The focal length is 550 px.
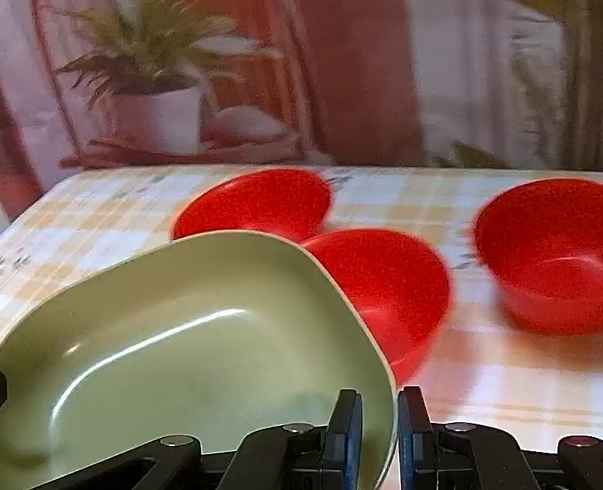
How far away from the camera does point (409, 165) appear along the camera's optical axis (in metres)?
0.606

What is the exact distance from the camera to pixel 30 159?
88.4cm

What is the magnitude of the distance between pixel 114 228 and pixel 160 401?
37.7 cm

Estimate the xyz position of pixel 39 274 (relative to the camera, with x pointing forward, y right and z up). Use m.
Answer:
(0.507, -0.260, -0.026)

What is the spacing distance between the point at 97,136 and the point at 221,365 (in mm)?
672

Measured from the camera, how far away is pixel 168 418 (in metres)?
0.191

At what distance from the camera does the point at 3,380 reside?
7.15 inches

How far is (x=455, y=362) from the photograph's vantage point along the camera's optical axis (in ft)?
1.013

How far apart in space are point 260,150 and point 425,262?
15.83 inches

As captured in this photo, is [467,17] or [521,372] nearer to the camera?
[521,372]

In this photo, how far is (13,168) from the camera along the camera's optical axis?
3.014ft

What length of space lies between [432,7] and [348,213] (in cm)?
21.4

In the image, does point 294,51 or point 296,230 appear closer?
point 296,230

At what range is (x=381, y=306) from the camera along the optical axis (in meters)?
0.346

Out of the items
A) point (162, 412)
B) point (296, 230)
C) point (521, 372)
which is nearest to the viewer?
point (162, 412)

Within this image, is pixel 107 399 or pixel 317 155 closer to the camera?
pixel 107 399

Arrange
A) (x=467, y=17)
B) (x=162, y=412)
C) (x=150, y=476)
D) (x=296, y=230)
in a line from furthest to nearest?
(x=467, y=17), (x=296, y=230), (x=162, y=412), (x=150, y=476)

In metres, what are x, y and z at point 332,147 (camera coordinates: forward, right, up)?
(0.637, 0.035, 0.113)

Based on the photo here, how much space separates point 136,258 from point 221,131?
488mm

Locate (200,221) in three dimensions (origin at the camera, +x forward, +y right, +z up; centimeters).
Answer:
(42.5, -7.8, 1.8)

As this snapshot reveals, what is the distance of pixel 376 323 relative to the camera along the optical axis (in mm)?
342

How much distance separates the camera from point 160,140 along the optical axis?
2.382ft

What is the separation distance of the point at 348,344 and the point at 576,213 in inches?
9.30
